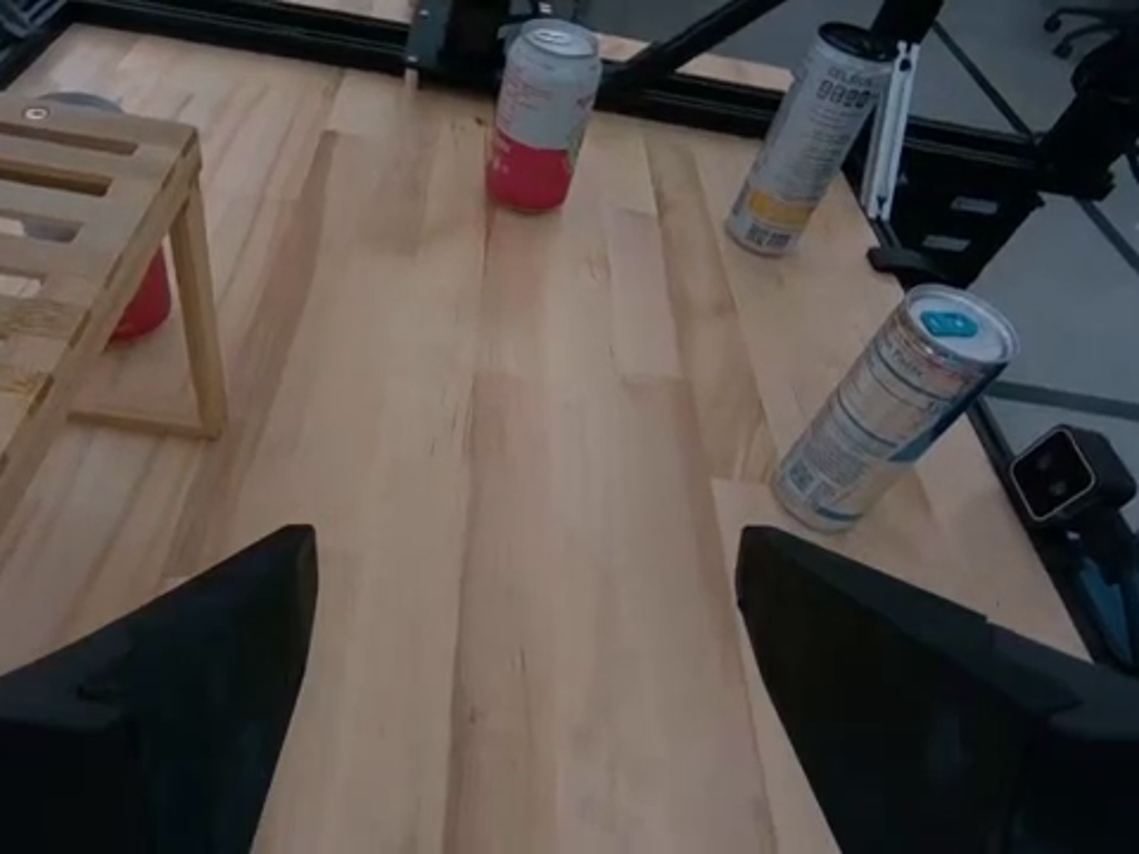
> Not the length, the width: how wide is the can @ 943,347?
2.0 inches
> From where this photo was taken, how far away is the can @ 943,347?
13.2 inches
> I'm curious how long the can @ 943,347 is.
5.5 inches
